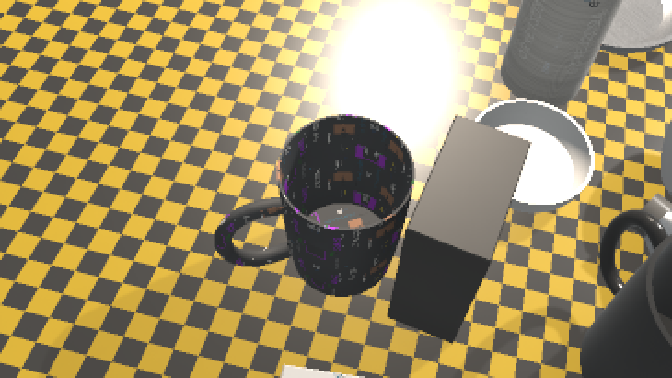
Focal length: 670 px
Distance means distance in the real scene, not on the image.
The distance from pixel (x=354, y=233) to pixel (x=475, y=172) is 7.0 cm.
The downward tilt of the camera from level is 59°.
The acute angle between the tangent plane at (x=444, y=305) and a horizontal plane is 90°.
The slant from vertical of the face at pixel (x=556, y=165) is 90°.
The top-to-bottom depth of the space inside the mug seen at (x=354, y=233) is 9.3 cm.
